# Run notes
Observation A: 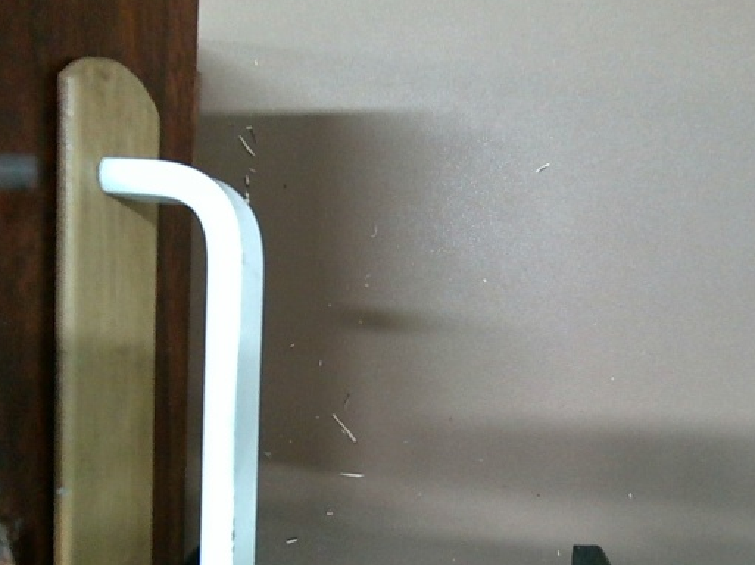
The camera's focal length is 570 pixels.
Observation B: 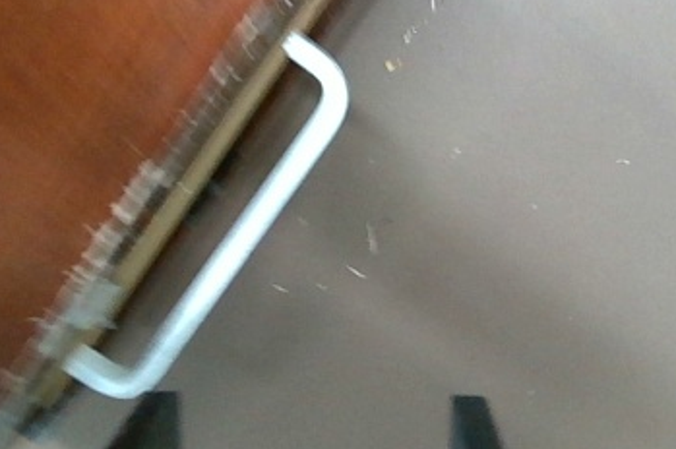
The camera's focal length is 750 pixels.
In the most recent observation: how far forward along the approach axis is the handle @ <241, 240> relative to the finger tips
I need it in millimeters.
Approximately 121 mm.

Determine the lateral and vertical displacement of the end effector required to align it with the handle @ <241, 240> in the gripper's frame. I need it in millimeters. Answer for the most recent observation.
34 mm left, then 18 mm up.

